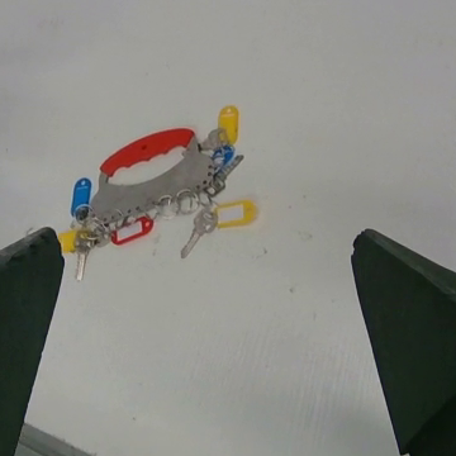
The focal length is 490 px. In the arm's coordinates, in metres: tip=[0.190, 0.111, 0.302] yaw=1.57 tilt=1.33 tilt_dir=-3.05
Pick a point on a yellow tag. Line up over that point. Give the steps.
Yellow tag: at (242, 212)
Where the gripper would land: (337, 346)
Gap right in the image: about -0.077 m
Gap up in the image: about 0.127 m
Image right, in the arm's axes = (cos(yaw), sin(yaw)) = (cos(1.57), sin(1.57)) = (0.001, 1.000)
Image up, in the arm's axes = (-sin(yaw), cos(yaw)) = (-1.000, 0.001)
Move = gap right * image right + gap up * image up = -0.077 * (0.001, 1.000) + 0.127 * (-1.000, 0.001) = (-0.127, -0.077) m
Goal = tip + move = (0.190, 0.111) + (-0.127, -0.077) = (0.063, 0.034) m
Distance to move = sqrt((-0.127)^2 + (-0.077)^2) = 0.149 m
Lined up before moving (within 0.02 m)? 0.149 >= 0.02, so no
